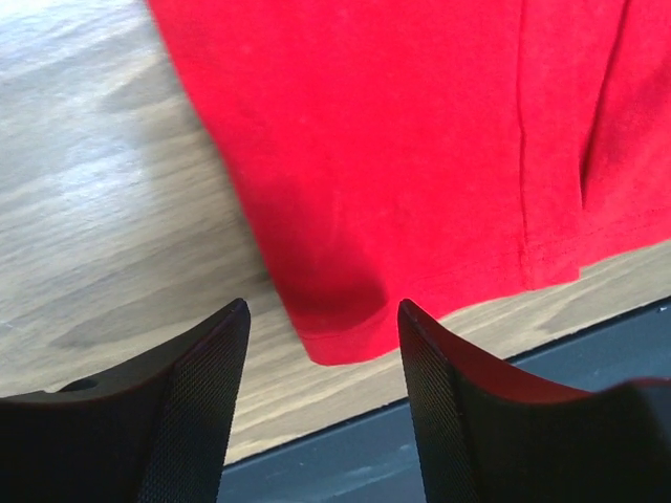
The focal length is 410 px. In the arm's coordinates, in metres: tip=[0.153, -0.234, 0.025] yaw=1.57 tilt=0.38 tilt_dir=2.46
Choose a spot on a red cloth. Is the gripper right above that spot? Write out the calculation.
Red cloth: at (444, 154)
Spot straight below the gripper: (316, 296)
Gap right in the image ≈ 0.045 m
Gap up in the image ≈ 0.051 m
Image right, in the arm's axes = (cos(yaw), sin(yaw)) = (cos(1.57), sin(1.57)) = (0.001, 1.000)
Image up, in the arm's axes = (-sin(yaw), cos(yaw)) = (-1.000, 0.001)
Move = gap right · image right + gap up · image up = 0.045 · (0.001, 1.000) + 0.051 · (-1.000, 0.001) = (-0.051, 0.045) m
Target = tip + move = (0.153, -0.234) + (-0.051, 0.045) = (0.102, -0.189) m
Length of the move = √((-0.051)² + 0.045²) = 0.068 m
Lined up (within 0.02 m)? 0.068 ≥ 0.02, so no
